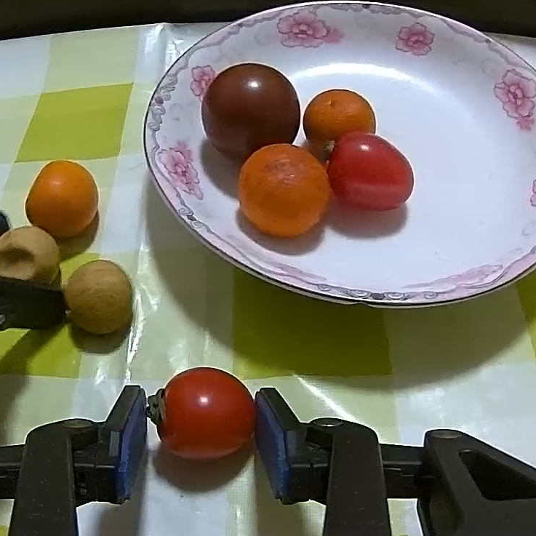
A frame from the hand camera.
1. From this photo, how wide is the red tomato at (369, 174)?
3 centimeters
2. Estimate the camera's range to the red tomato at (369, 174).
19 centimeters
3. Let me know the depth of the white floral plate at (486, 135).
22 centimeters
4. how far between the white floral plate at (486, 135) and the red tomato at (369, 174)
8 centimeters
